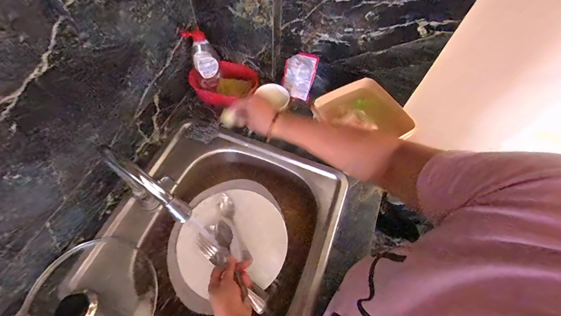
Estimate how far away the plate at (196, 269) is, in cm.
59.8
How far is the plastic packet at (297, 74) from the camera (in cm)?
73.1
